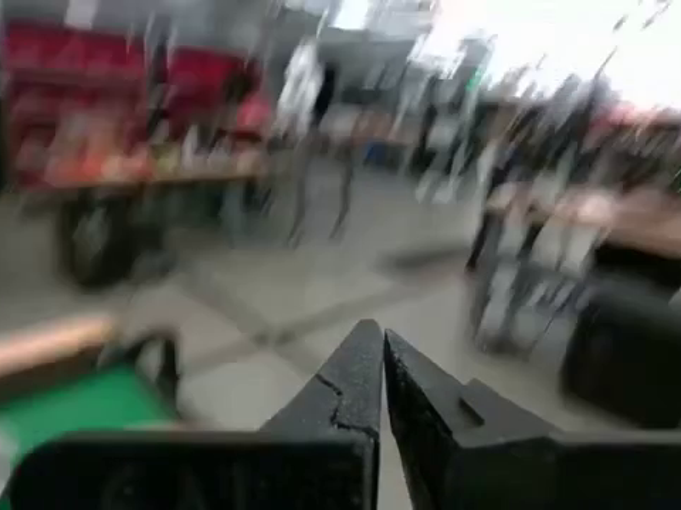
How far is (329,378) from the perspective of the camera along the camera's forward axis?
76mm

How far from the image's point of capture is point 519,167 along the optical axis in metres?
3.088

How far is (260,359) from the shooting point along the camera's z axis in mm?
2323

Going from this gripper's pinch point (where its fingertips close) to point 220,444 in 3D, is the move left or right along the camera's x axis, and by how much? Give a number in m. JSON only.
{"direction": "left", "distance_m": 0.017}

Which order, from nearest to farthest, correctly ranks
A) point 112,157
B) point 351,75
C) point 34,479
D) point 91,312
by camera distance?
point 34,479 → point 91,312 → point 112,157 → point 351,75

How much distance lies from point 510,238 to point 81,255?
8.127 feet

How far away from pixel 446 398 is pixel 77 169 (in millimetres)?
3143

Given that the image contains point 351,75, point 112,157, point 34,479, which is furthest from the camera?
point 351,75

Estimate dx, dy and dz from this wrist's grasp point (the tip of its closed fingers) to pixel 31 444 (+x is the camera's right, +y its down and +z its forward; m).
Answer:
(-0.376, 0.207, 0.423)

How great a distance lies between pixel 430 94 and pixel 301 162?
188.4 cm

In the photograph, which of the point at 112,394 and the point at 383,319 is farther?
the point at 383,319

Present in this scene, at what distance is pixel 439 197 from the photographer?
5224 mm

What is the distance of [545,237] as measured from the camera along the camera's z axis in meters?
2.518

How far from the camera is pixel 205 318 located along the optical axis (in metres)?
2.665

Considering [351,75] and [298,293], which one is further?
[351,75]

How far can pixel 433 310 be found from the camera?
302.2 cm

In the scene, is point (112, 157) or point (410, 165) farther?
point (410, 165)

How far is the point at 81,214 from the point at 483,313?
8.018ft

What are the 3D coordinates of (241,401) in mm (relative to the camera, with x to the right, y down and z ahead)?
(-433, 646, 2000)

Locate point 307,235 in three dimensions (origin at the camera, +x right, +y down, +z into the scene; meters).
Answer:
(-0.311, -0.177, 4.287)

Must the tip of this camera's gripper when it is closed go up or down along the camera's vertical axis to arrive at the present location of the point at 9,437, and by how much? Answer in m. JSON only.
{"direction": "down", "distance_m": 0.202}

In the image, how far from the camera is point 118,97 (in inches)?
160.95

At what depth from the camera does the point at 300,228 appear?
4065 mm

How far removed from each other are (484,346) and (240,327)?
54.83 inches

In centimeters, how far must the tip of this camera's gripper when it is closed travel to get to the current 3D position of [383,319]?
277.9

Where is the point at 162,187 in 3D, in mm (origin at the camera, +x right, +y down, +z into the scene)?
(-1215, -459, 3103)

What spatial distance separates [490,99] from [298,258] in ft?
8.739
